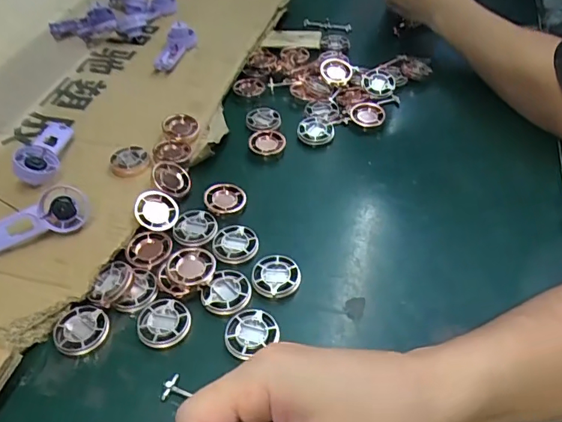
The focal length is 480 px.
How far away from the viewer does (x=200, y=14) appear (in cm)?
79.7

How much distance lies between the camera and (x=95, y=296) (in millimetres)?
379

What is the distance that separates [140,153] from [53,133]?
98 millimetres

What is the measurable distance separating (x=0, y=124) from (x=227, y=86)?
265 millimetres

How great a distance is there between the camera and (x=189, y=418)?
0.21m

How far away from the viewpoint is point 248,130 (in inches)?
21.02

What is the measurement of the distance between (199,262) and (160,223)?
2.61 inches

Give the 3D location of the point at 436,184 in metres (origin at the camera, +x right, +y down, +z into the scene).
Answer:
(0.157, -0.027, 0.484)

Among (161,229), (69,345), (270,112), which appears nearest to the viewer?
(69,345)

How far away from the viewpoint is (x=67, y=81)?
0.60 m

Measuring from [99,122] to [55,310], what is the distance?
0.822 ft

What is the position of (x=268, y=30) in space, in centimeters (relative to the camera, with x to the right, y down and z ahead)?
(-1.7, -25.0, 67.1)

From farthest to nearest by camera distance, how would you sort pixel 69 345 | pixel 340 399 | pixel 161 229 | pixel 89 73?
pixel 89 73 > pixel 161 229 > pixel 69 345 > pixel 340 399

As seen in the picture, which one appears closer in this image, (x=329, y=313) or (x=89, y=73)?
(x=329, y=313)

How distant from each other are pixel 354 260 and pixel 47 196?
270 millimetres

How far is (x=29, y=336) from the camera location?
1.190ft

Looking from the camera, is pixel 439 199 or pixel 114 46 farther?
pixel 114 46

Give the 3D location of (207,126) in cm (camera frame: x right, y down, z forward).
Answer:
(-8.2, -9.4, 53.5)

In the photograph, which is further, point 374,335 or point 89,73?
point 89,73

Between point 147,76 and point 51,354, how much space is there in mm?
376

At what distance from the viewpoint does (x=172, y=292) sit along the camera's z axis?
0.38m

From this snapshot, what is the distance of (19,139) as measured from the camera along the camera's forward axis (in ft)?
1.74

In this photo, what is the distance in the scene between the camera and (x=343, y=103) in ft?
1.85
